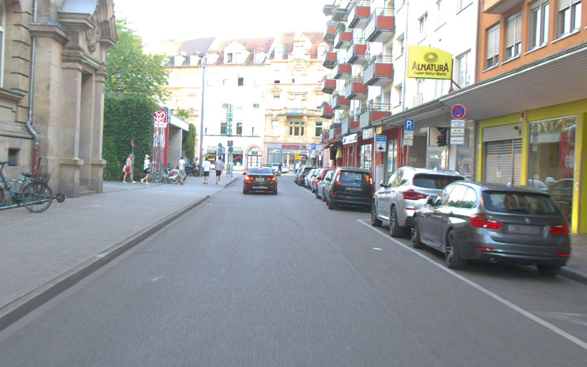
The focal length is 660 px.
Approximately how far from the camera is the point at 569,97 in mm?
16997

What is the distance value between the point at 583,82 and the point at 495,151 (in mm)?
9369

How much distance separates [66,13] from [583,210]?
16.8 metres

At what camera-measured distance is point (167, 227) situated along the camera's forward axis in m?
16.3

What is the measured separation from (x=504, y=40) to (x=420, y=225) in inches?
453

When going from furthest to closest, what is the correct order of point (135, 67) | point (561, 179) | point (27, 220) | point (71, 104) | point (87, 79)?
1. point (135, 67)
2. point (87, 79)
3. point (71, 104)
4. point (561, 179)
5. point (27, 220)

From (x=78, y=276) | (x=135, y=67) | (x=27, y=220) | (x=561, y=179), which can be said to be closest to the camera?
(x=78, y=276)

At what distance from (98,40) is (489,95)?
14075 mm

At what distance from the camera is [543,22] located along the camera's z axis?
19899mm

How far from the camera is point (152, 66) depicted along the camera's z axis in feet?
205

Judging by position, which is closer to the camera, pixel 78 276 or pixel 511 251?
pixel 78 276

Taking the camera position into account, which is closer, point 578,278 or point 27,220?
point 578,278

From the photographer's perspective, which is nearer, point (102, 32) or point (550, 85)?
point (550, 85)

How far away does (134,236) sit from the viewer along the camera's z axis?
13.1 meters

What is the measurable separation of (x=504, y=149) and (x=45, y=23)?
16.6 meters

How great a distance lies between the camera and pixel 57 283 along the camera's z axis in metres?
7.89

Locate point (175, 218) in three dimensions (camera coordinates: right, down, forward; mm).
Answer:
(-3262, 923, 18281)

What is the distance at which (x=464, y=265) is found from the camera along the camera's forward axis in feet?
36.2

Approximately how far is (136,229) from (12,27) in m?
9.12

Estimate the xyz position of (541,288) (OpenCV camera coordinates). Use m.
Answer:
(3.57, 1.44, 9.70)

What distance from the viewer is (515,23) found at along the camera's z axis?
71.9ft

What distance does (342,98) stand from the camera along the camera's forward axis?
2398 inches

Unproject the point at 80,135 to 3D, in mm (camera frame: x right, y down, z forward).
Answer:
(-7243, -1554, 22359)
